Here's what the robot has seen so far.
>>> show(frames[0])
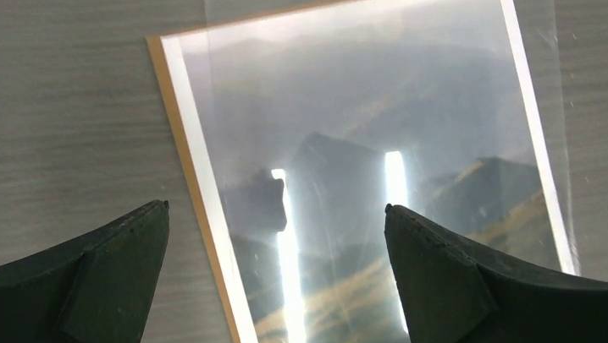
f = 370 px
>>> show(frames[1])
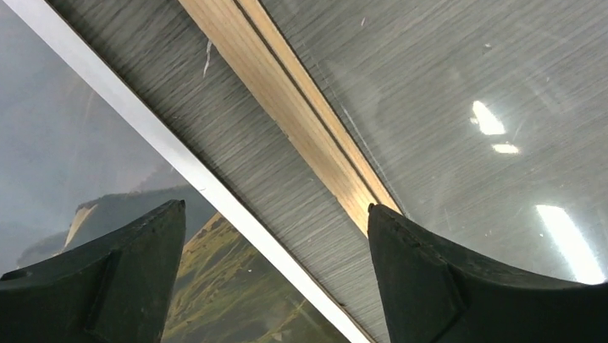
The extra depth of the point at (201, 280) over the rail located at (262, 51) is 8 centimetres.
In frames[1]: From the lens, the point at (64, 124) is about 15 centimetres away.
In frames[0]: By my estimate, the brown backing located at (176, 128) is 27 centimetres from the camera.
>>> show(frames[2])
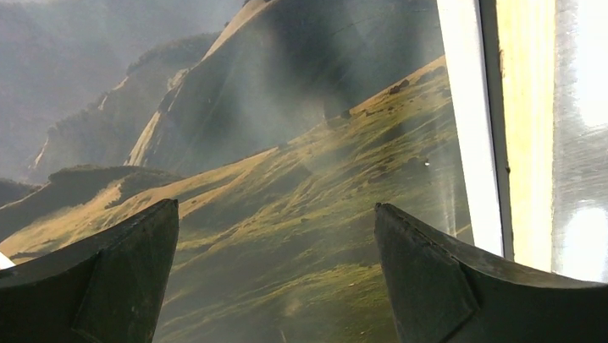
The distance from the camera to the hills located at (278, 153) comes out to 16 centimetres.
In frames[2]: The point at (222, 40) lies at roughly 13 centimetres from the camera.
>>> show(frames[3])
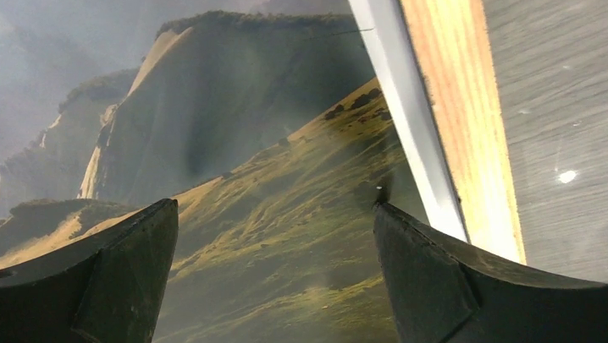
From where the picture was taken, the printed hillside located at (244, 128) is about 14 centimetres away.
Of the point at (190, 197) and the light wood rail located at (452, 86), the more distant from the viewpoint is the point at (190, 197).
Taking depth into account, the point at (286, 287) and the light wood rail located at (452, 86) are 14 centimetres apart.
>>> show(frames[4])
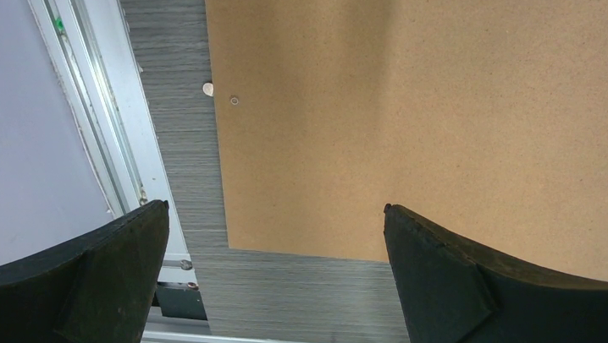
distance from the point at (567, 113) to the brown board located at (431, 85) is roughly 7 centimetres
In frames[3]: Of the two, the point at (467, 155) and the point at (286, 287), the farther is the point at (286, 287).
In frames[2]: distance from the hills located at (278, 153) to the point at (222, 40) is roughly 5 centimetres
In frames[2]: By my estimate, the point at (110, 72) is 14 centimetres from the camera.
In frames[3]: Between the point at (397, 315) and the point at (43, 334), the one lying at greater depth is the point at (397, 315).
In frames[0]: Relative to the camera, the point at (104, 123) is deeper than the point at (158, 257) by 12 centimetres.
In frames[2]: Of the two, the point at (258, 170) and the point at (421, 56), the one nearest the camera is the point at (421, 56).
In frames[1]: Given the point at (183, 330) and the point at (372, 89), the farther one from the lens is the point at (183, 330).
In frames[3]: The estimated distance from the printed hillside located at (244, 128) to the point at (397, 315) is 8 centimetres.
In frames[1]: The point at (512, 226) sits 22 centimetres from the camera.
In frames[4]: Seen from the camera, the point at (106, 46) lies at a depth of 21 centimetres.
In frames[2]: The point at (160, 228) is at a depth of 13 centimetres.
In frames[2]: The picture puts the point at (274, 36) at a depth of 13 centimetres.
